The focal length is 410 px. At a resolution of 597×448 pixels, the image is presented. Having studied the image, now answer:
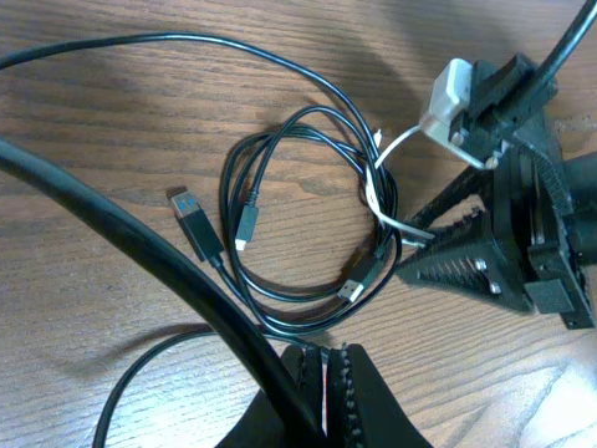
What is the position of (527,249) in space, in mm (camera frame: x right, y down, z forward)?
(101, 11, 171)

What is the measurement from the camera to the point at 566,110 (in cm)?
41.5

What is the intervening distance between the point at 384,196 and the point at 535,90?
0.147 metres

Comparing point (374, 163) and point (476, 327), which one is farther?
point (476, 327)

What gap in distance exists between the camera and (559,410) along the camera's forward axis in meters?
0.338

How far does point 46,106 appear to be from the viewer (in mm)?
213

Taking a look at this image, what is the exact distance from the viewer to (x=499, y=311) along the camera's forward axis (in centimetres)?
32.6

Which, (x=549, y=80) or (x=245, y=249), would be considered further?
(x=245, y=249)

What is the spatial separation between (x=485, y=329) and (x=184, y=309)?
23.5cm

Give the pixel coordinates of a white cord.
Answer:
[373, 191]

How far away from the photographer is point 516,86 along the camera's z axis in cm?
14.8

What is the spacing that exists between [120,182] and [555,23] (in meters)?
0.485

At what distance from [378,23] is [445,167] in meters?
0.128

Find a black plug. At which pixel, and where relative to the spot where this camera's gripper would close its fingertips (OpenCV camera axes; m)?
(189, 222), offset (-0.065, -0.035, 0.130)

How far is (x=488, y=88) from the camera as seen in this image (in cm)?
15.8

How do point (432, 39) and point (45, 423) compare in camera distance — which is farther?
point (432, 39)

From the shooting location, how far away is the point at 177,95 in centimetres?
24.2

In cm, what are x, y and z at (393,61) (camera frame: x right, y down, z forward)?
(7.7, -13.0, 31.9)

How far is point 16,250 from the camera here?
0.650 feet
